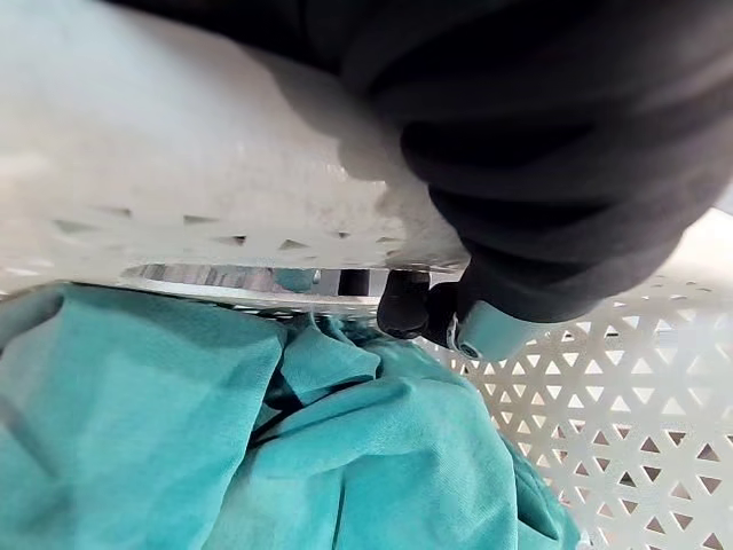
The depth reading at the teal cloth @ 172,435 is 4.1 inches.
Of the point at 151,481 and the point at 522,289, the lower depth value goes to the point at 522,289.
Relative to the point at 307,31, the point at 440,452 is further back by 3.1 inches.
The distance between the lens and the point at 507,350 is 4.2 inches.
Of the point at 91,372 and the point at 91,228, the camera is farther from the point at 91,372.
